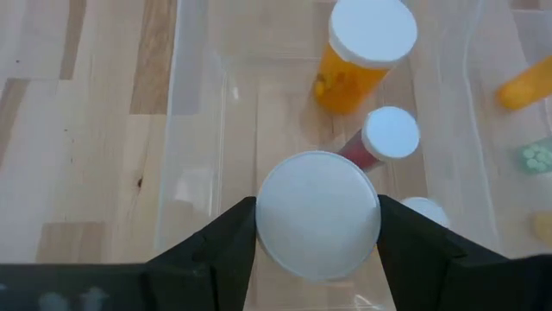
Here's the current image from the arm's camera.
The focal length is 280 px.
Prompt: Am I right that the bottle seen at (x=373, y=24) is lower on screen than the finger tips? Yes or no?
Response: No

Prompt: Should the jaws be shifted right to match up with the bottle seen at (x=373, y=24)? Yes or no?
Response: Yes

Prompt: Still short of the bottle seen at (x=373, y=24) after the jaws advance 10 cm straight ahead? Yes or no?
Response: No

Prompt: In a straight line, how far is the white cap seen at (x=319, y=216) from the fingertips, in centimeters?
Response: About 1.3 cm

